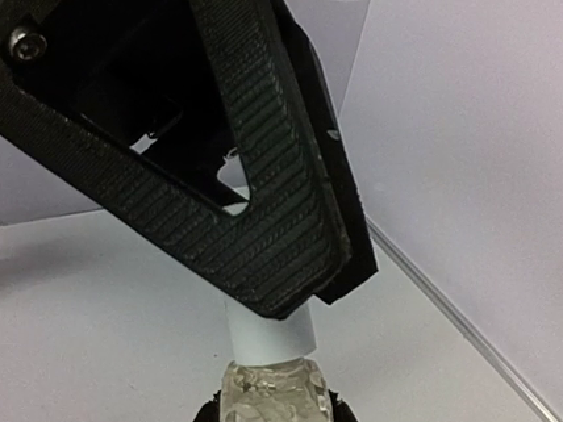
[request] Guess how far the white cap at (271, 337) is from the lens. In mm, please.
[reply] 83 millimetres.
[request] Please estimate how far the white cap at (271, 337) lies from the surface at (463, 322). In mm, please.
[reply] 714 millimetres.
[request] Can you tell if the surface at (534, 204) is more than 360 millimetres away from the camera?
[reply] Yep.
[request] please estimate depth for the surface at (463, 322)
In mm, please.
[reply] 706 millimetres.
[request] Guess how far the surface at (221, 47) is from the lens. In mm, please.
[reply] 64 millimetres.
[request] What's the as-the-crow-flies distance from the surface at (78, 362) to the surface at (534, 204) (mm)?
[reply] 655 millimetres.
